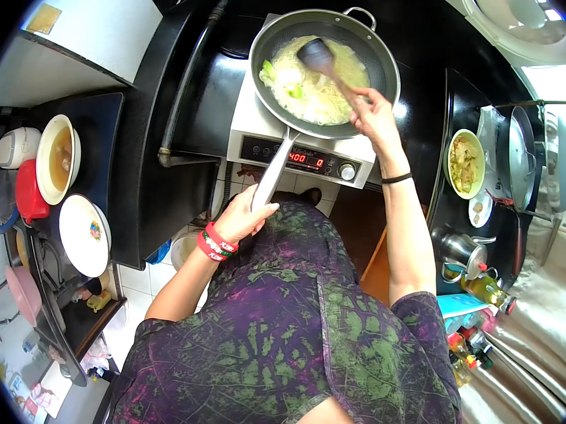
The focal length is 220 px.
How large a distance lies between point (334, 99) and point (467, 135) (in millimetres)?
407

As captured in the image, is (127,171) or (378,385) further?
(127,171)

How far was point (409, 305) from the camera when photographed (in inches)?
10.13

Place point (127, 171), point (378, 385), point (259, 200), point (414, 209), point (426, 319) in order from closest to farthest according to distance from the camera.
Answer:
1. point (378, 385)
2. point (426, 319)
3. point (414, 209)
4. point (259, 200)
5. point (127, 171)

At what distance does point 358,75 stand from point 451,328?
799 millimetres

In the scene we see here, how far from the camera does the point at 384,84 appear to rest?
419 mm

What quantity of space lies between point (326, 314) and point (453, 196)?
734 mm

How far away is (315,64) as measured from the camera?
0.376 meters

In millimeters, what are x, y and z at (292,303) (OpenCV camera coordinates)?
(9, 88, 197)

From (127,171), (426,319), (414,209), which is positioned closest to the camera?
(426,319)

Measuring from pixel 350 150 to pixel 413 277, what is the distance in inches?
16.73

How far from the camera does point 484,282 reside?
520 mm

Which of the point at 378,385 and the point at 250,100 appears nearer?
the point at 378,385

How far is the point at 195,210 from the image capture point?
1169 millimetres

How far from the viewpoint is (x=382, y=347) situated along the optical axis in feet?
0.560

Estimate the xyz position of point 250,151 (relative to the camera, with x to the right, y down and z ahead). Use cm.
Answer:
(-7.6, -14.1, 48.7)

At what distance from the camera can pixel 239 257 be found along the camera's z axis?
401 millimetres

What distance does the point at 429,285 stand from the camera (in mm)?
272

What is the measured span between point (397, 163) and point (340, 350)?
258 mm

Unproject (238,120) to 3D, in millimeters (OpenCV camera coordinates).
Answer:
(-100, -205, 451)

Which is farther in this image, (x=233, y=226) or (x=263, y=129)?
(x=263, y=129)

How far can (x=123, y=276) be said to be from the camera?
52.03 inches

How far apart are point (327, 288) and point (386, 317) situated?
0.083 metres
